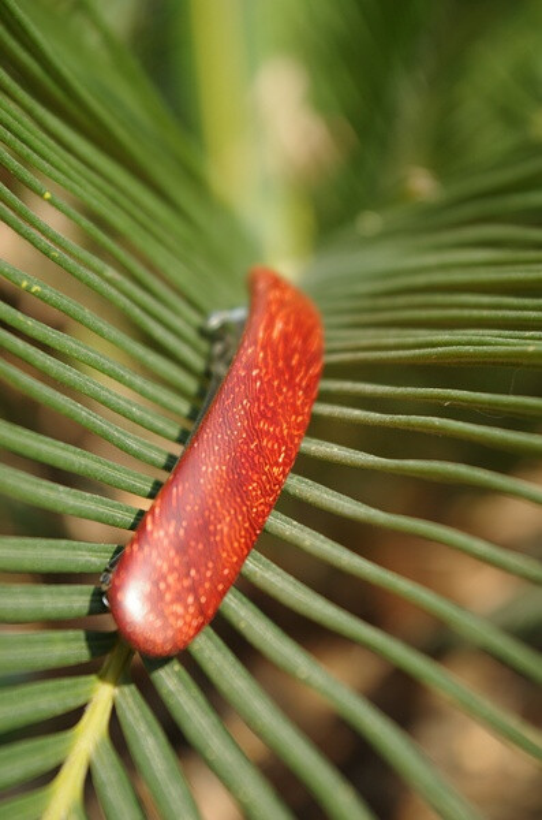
> In this picture, how far from the camera is the red wooden hair clip at column 221, row 476?
1. 22.4 cm
2. 37.8 cm
1.
> Please report the distance between the lens and the spot at pixel column 119, row 689.
1. 32.3 cm
2. 22.1 cm
2.
> How far off is the red wooden hair clip at column 221, row 476 from the spot at pixel column 287, row 402?
1. 2.6 cm
2. 1.2 cm
1.
> How far from the camera would you say the spot at pixel column 202, row 580 is?
1. 21.5 cm
2. 14.5 cm
1.
> How far into the scene is the spot at pixel column 287, row 402, counting from the camera?
1. 24.1 cm
2. 48.2 cm
1.
> What's the spatial distance between the spot at pixel column 202, row 580 and the spot at pixel column 224, row 537? Answer in cm.
0.9 cm
